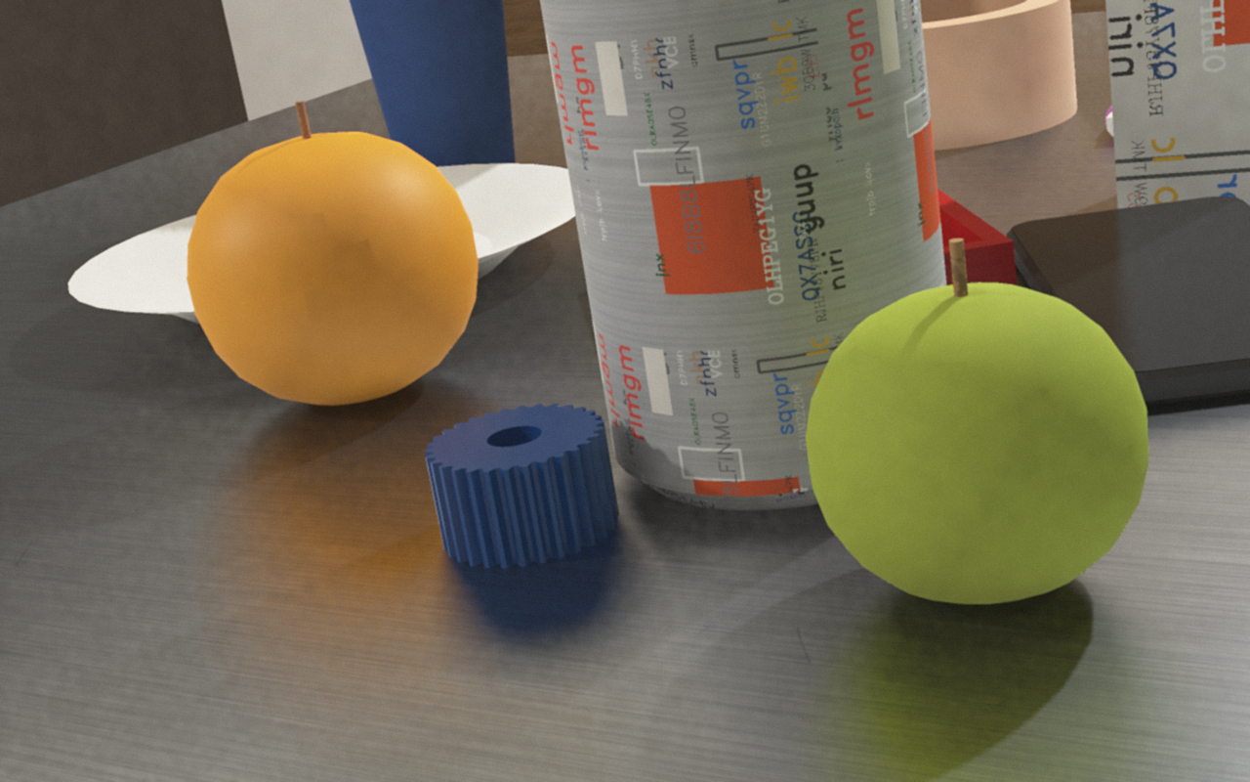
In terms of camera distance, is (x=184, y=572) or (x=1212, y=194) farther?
(x=1212, y=194)

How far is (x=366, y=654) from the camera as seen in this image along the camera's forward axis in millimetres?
335

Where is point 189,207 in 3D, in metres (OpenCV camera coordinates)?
(-0.204, -0.086, 0.805)

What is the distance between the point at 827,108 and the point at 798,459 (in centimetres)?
7.3

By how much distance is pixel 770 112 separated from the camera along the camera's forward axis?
337mm

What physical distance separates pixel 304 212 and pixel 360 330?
3.4 cm

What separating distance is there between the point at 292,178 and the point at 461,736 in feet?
0.655

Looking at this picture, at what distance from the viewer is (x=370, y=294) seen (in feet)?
1.468

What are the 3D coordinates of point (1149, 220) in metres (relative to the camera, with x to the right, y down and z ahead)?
(0.156, -0.051, 0.509)

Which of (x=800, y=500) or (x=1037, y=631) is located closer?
(x=1037, y=631)

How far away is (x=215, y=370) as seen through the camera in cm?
53.8

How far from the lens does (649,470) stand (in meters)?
0.377

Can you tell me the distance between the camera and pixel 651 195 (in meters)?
0.349

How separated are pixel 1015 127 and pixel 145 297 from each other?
338 millimetres

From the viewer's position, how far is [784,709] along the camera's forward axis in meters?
0.291

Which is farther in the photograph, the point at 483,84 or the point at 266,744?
the point at 483,84

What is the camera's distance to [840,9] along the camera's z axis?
335 mm
